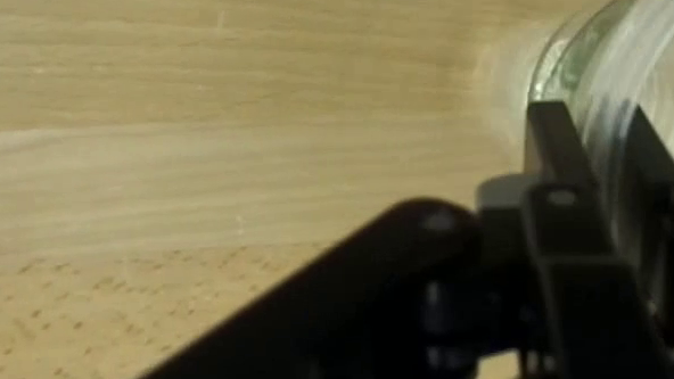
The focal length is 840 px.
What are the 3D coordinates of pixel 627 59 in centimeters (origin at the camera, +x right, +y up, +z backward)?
(5.6, 2.5, -15.3)

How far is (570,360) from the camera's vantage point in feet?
0.27

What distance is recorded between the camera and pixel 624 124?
149 mm

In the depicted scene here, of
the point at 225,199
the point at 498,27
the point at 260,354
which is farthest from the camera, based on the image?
the point at 225,199

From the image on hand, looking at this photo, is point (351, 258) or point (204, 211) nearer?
point (351, 258)

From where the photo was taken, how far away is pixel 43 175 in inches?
11.16

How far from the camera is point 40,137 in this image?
28.0 cm

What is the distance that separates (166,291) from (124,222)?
0.03 m

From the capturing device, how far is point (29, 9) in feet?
0.88

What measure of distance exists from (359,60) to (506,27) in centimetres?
4.9

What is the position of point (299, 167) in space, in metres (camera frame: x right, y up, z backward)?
(-0.012, 0.007, -0.278)

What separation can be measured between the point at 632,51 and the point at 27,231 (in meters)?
0.21

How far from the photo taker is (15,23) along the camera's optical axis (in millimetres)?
271

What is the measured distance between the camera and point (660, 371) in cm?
8.0

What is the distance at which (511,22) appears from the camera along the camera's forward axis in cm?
26.2

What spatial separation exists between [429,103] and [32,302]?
0.479 ft

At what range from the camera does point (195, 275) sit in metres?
0.29

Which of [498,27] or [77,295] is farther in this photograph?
[77,295]

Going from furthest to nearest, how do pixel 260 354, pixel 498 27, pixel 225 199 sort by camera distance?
pixel 225 199, pixel 498 27, pixel 260 354

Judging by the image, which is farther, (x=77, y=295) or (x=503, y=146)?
(x=77, y=295)

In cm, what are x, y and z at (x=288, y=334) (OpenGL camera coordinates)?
(-0.5, -1.6, -9.7)

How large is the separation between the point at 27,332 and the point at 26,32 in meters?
0.10
